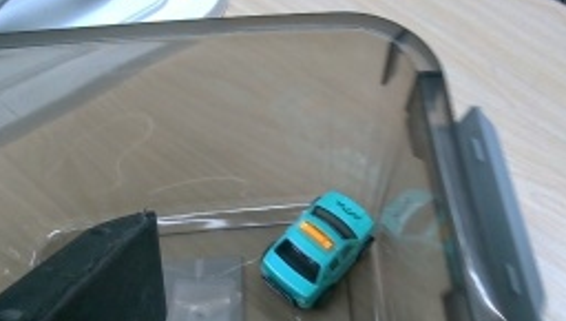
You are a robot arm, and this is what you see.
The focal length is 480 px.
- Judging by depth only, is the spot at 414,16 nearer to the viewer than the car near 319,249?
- no
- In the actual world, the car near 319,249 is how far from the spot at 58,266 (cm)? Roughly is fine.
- 18 cm
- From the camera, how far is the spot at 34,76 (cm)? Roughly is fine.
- 21 cm
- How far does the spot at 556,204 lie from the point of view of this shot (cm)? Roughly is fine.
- 28 cm
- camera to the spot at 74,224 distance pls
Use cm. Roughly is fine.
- 31 cm
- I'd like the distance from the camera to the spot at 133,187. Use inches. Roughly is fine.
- 11 in
